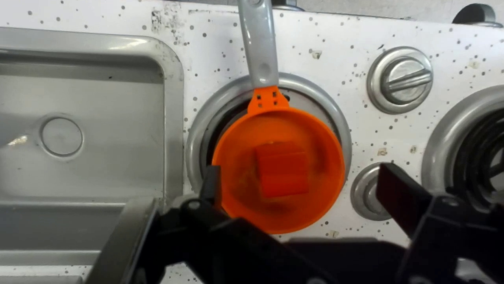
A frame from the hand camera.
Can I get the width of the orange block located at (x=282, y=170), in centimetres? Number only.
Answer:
3.4
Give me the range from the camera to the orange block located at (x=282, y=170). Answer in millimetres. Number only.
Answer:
190
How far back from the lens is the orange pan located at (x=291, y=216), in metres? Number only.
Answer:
0.206
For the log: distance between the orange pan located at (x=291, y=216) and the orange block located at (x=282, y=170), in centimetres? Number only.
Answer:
3.9
